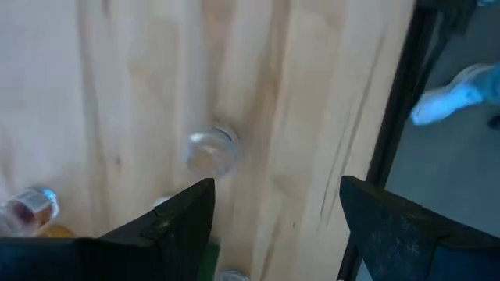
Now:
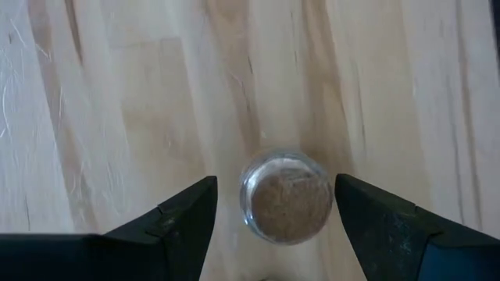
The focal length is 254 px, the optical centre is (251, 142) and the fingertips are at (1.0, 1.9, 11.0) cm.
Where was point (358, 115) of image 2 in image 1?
[284, 112]
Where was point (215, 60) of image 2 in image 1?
[200, 46]
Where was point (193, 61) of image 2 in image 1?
[185, 42]
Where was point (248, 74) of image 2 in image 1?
[220, 61]
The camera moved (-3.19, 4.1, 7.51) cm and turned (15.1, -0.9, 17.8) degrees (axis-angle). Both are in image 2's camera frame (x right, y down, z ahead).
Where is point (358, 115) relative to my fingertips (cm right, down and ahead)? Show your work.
Match in image 1: (284, 112)
Lens distortion: small
With the camera's turn undone = (284, 112) rotated by (-15.1, 0.9, -17.8) degrees = (288, 169)
Parallax in x = 288 - 358 = -70 px
Pixels from centre = 288 - 251 = 37 px
Depth = (focal length × move right - pixels from centre × move ahead) / parallax = (254 × (-3.19) - 37 × 7.51) / (-70) = (-810.26 - 277.87) / (-70) = -1088.13 / (-70) = 15.5 cm
Right of the camera = (x - centre x) × depth / focal length = (358 - 251) × 15.5 / 254 = 6.5 cm
Down from the camera = (y - centre y) × depth / focal length = (115 - 142) × 15.5 / 254 = -1.6 cm
Offset = (right, down, depth) - fingertips = (6.5, -1.6, 15.5) - (1.0, 1.9, 11.0) = (5.5, -3.5, 4.5) cm
Would closing now pinch that exact spot? no
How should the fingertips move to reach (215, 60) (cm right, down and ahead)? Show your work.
Match in image 1: (200, 46)
Lens distortion: small
With the camera's turn undone = (200, 46) rotated by (-15.1, 0.9, -17.8) degrees = (191, 134)
Parallax in y = 134 - 60 = 74 px
Pixels from centre = 134 - 142 = -8 px
Depth = (focal length × move down - pixels from centre × move ahead) / parallax = (254 × 4.1 - (-8) × 7.51) / 74 = (1041.4 - (-60.08)) / 74 = 1101.48 / 74 = 14.9 cm
Right of the camera = (x - centre x) × depth / focal length = (215 - 251) × 14.9 / 254 = -2.1 cm
Down from the camera = (y - centre y) × depth / focal length = (60 - 142) × 14.9 / 254 = -4.8 cm
Offset = (right, down, depth) - fingertips = (-2.1, -4.8, 14.9) - (1.0, 1.9, 11.0) = (-3.1, -6.7, 3.9) cm
Would closing now pinch that exact spot? no
